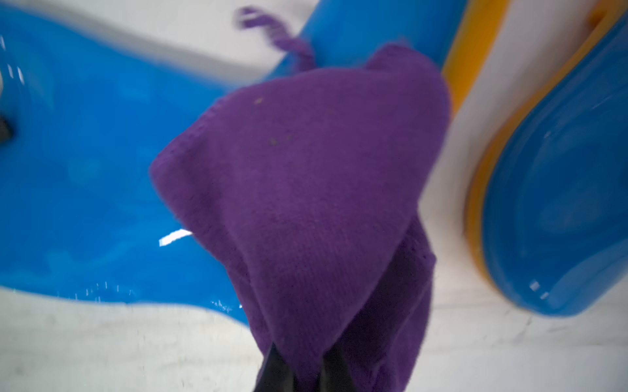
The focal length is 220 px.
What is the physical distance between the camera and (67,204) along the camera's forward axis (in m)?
0.146

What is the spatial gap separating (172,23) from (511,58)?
0.747ft

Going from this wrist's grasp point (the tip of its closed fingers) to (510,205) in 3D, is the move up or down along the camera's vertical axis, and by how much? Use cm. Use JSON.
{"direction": "up", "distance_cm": 4.5}

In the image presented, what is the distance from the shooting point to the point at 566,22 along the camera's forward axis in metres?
0.147

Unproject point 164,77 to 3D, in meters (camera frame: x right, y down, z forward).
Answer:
(-0.090, -0.070, 0.140)

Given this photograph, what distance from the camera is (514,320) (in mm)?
164

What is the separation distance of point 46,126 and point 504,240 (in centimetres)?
28.5

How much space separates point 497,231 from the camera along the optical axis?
0.427ft

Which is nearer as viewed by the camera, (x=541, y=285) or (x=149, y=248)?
(x=541, y=285)

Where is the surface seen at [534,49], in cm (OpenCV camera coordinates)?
(15.6, -9.3, 14.9)

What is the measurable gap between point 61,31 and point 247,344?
229mm

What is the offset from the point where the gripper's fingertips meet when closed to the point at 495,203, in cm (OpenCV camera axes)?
(11.3, -4.6, 3.6)

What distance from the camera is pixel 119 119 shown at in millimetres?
137

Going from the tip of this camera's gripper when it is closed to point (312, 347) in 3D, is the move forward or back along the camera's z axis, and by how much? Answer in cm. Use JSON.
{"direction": "back", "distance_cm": 3.7}

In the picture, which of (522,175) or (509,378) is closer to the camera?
(522,175)

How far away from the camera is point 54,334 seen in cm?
16.4

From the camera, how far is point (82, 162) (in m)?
0.140

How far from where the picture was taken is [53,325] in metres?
0.163

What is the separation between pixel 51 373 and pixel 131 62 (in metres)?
0.223

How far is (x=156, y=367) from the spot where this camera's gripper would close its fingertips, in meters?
0.152

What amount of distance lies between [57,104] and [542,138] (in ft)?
0.944

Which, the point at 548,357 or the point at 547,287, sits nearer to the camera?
the point at 547,287

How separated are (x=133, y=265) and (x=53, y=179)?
71mm

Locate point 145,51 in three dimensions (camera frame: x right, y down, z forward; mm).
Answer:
(-102, -86, 140)

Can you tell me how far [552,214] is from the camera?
0.118 meters
